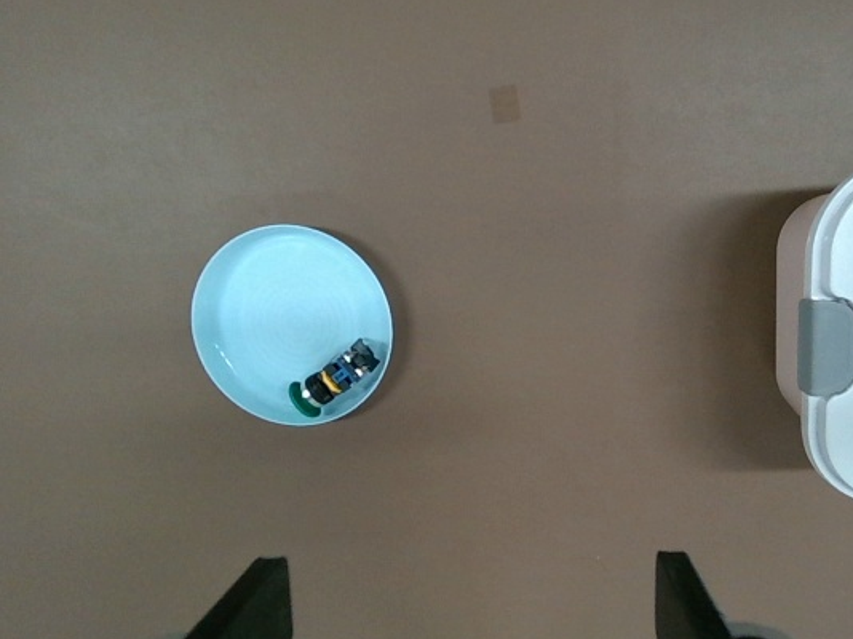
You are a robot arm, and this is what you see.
**Measured only along the gripper's pointing direction, how far away from the fingertips is the green-capped switch near x=333, y=384?**
The green-capped switch near x=333, y=384 is 37.8 cm ahead.

